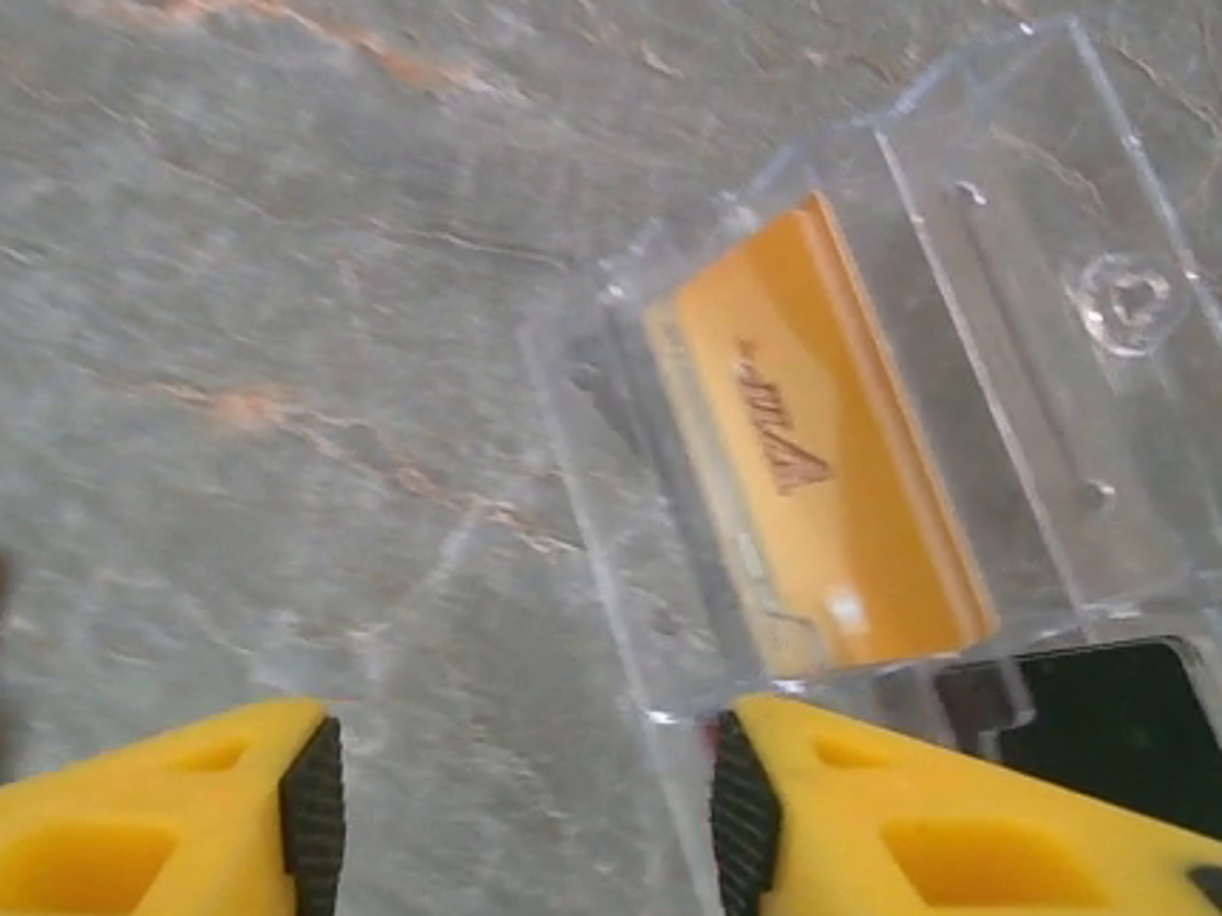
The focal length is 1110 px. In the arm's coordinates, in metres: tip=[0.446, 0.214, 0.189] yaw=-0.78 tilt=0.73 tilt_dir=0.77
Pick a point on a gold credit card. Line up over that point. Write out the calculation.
Gold credit card: at (849, 565)
Where the gripper would land: (517, 685)
Gap right in the picture ≈ 0.060 m
Gap up in the picture ≈ 0.022 m
Picture right, in the arm's axes = (cos(yaw), sin(yaw)) = (cos(-0.78), sin(-0.78)) = (0.711, -0.703)
Picture up, in the arm's axes = (-sin(yaw), cos(yaw)) = (0.703, 0.711)
Move = gap right × picture right + gap up × picture up = 0.060 × (0.711, -0.703) + 0.022 × (0.703, 0.711) = (0.058, -0.027) m
Target = tip + move = (0.446, 0.214) + (0.058, -0.027) = (0.504, 0.187) m
Length of the move = √(0.058² + (-0.027)²) = 0.064 m
Lined up before the move (within 0.02 m)? 0.064 ≥ 0.02, so no
